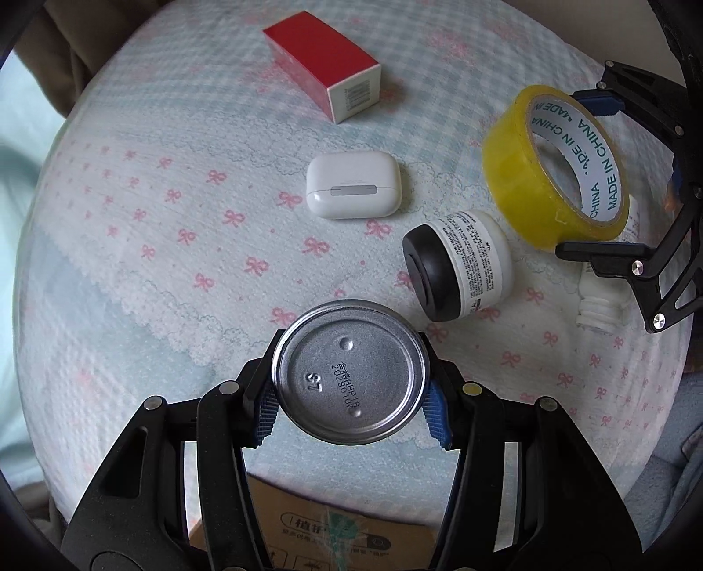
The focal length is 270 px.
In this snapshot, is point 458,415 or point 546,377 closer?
point 458,415

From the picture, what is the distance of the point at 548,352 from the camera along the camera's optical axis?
14.7 cm

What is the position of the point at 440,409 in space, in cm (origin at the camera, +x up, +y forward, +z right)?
(-4.3, 7.2, 2.7)

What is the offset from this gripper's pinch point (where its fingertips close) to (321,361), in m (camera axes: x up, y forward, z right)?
(0.005, -0.048, -0.010)

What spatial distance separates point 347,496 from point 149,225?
24.7 centimetres

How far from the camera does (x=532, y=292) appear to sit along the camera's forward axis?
5.98 inches

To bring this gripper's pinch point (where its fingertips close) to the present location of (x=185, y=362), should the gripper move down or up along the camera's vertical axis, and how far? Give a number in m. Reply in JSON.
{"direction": "down", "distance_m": 0.029}

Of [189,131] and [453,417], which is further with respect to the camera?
[189,131]

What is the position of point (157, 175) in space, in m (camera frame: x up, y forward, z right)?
(0.074, 0.165, -0.155)

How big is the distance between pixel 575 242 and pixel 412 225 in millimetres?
99

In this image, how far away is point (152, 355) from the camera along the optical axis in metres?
0.15

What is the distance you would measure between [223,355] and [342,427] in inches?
4.17

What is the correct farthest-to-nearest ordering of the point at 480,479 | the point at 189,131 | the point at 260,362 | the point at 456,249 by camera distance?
the point at 189,131, the point at 456,249, the point at 260,362, the point at 480,479

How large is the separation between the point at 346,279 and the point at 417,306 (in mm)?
44

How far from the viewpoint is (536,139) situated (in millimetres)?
160

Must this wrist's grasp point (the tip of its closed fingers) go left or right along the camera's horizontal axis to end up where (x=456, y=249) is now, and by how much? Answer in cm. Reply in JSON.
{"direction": "right", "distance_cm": 4.7}

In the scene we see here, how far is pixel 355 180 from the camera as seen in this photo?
147 mm

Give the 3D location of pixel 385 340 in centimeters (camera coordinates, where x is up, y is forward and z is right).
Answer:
(-2.3, 8.3, 1.0)

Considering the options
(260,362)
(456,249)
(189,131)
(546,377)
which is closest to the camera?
(260,362)

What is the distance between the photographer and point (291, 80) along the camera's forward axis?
17.0 centimetres

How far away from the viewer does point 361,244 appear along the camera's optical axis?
158mm

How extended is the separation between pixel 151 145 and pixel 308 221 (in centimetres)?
16.8

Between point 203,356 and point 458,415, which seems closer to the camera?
point 458,415

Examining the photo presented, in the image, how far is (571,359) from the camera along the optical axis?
14.4 centimetres

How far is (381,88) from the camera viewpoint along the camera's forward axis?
0.547ft

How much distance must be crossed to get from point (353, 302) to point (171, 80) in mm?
285

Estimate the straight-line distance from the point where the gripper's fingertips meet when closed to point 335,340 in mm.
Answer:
49
